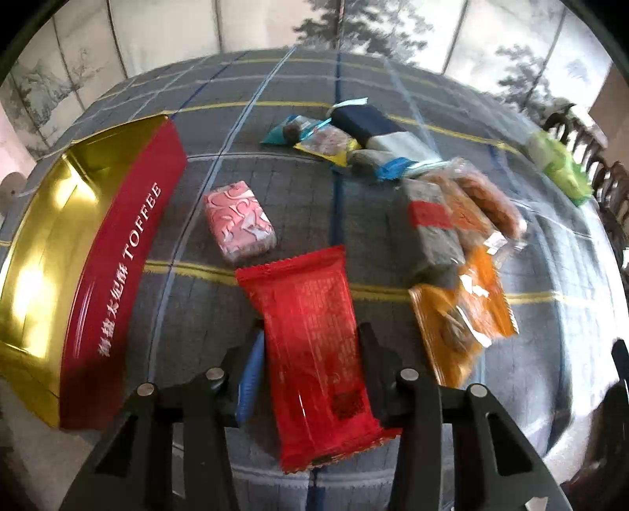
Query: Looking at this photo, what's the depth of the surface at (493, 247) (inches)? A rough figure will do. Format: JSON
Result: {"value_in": 6}
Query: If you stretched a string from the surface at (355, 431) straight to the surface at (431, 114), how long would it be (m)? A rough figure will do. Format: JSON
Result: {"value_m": 0.36}
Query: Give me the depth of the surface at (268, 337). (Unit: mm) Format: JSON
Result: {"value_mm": 110}
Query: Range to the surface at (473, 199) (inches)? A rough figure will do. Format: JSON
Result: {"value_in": 7}
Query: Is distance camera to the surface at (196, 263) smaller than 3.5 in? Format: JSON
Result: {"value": false}
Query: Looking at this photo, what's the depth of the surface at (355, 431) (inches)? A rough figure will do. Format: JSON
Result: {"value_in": 4}
